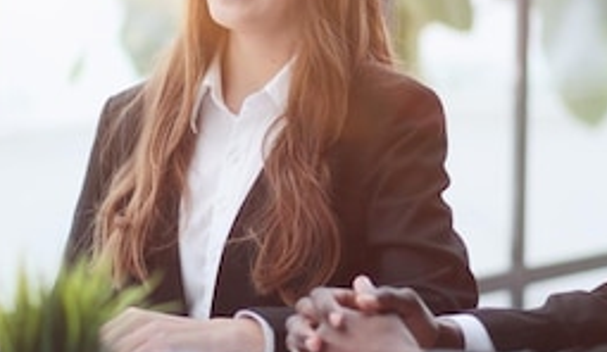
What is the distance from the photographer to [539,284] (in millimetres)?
4860

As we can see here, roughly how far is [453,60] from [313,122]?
5.68 feet

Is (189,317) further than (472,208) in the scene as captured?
No

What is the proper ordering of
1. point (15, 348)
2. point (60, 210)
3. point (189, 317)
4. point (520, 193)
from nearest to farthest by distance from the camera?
point (15, 348) < point (189, 317) < point (60, 210) < point (520, 193)

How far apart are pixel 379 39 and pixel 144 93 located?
36 cm

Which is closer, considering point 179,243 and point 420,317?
point 420,317

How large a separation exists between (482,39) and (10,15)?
51.3 inches

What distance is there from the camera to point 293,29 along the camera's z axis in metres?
3.06

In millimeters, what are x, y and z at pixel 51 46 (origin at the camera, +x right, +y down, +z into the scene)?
(-463, -238, 3849)

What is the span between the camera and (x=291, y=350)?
2469mm

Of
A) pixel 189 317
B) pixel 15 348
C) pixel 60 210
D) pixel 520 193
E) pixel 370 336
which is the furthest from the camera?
pixel 520 193

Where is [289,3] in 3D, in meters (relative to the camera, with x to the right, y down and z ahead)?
(-0.02, -0.25, 3.03)

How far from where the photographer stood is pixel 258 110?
3.04m

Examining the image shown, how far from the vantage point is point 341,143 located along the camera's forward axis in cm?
297

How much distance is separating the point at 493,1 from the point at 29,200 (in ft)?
4.17

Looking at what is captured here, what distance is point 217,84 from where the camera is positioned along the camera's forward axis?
3093mm

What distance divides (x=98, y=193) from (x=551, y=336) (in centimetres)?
84

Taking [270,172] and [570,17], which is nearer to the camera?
[270,172]

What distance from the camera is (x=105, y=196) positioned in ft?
10.2

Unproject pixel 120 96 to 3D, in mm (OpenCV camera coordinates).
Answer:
(-279, -121, 3202)

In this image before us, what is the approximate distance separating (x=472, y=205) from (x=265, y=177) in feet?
6.12

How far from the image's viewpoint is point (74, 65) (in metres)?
3.88

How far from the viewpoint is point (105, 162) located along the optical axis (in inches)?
124
